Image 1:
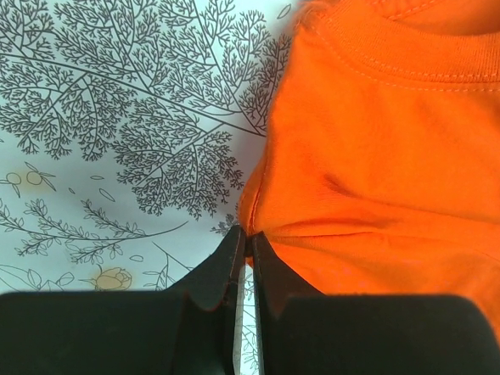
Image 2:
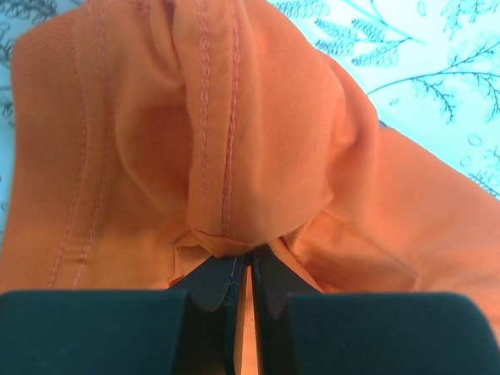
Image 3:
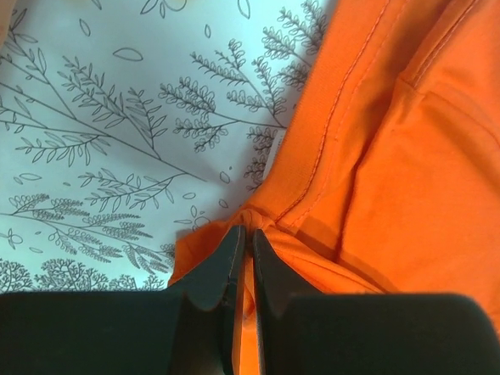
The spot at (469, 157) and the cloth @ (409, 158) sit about three centimetres from each other.
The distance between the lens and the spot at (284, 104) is fifteen centimetres.
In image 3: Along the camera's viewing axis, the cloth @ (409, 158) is seventeen centimetres out.
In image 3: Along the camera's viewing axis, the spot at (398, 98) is fifteen centimetres out.
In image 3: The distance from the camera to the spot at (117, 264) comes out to nineteen centimetres.
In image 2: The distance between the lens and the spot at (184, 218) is thirteen centimetres.
